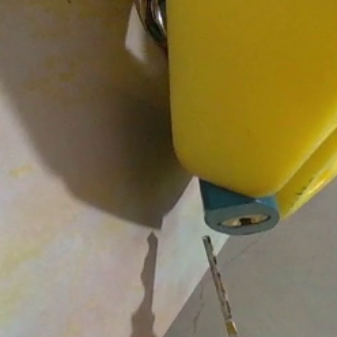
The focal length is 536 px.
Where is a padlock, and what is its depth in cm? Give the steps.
Pixel: (239, 209)
Edge pixels: (203, 205), (278, 221)
Size in the image = sqrt((278 - 203)**2 + (221 - 205)**2) = 77 px
True size ~ 1.2 cm
Depth = focal length * true size / size in the image = 536 * 1.2 / 77 = 8.4 cm
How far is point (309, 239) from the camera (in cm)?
30.6
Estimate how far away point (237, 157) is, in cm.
7.7
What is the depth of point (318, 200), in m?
0.34
